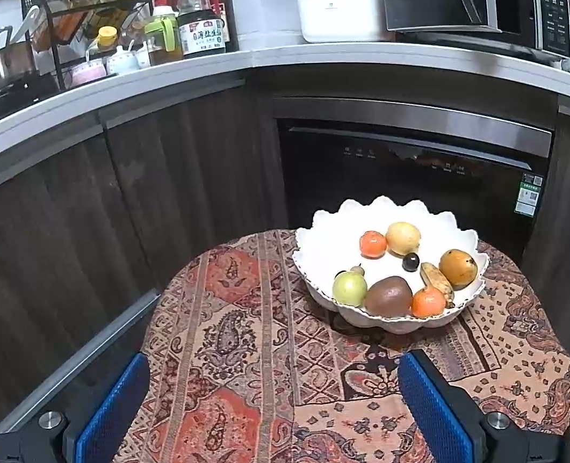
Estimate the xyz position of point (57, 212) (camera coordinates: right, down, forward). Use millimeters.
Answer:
(-332, -35, 403)

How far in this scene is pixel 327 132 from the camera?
703 millimetres

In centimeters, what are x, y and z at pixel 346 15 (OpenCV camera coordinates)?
(16.7, -58.3, 74.3)

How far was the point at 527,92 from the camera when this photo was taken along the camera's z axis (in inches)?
16.89

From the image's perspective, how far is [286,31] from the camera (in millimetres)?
872

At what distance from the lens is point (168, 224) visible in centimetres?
60.5

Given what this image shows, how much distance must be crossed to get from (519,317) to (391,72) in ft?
1.576

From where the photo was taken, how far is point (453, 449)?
63mm

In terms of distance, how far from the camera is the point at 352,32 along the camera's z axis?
0.768 m

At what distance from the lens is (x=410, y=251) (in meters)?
0.506

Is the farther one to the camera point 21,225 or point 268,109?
point 268,109

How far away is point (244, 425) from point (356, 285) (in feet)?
0.739

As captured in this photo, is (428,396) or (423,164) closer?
(428,396)

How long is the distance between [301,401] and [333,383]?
4.4 centimetres

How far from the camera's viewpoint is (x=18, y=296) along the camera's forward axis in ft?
1.176

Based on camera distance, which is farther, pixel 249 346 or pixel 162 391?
pixel 249 346

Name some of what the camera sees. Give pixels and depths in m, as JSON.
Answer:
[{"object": "patterned cloth", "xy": [255, 411], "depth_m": 0.323}, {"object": "green pear", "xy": [350, 287], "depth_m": 0.423}, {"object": "rice cooker", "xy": [341, 3], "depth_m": 0.727}, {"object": "counter", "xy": [170, 73], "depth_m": 0.497}, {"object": "small banana", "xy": [435, 278], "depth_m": 0.437}, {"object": "brown kiwi", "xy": [389, 296], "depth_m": 0.395}]

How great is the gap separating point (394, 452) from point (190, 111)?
62.7 centimetres
